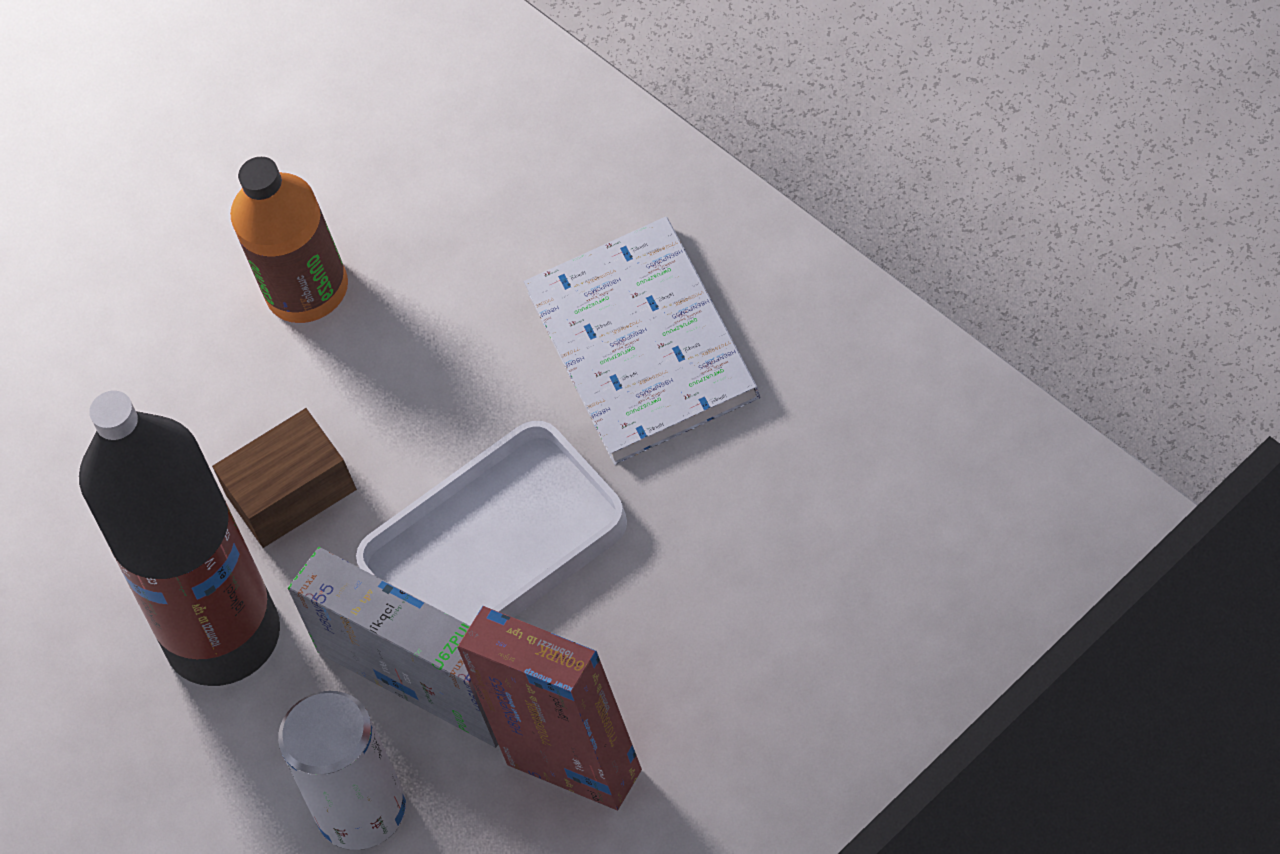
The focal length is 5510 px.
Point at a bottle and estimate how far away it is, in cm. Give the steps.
Location: (287, 243)
Opposite edges: (245, 255), (325, 221)
Apparent size = sqrt((325 - 245)^2 + (255 - 221)^2) = 87 px
Real size ≈ 6.5 cm
Depth = focal length * real size / apparent size = 5510 * 6.5 / 87 = 411.7 cm
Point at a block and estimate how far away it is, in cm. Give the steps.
Location: (284, 477)
Opposite edges: (235, 508), (333, 447)
Apparent size = sqrt((333 - 235)^2 + (508 - 447)^2) = 115 px
Real size ≈ 8.5 cm
Depth = focal length * real size / apparent size = 5510 * 8.5 / 115 = 407.3 cm
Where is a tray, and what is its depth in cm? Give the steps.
Location: (499, 527)
Opposite edges: (414, 595), (591, 467)
Apparent size = sqrt((591 - 414)^2 + (595 - 467)^2) = 218 px
Real size ≈ 16.0 cm
Depth = focal length * real size / apparent size = 5510 * 16.0 / 218 = 404.4 cm
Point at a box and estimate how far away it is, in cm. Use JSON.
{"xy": [389, 639], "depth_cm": 388.6}
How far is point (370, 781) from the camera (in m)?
3.844
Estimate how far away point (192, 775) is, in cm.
396.9
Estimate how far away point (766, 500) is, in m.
4.003
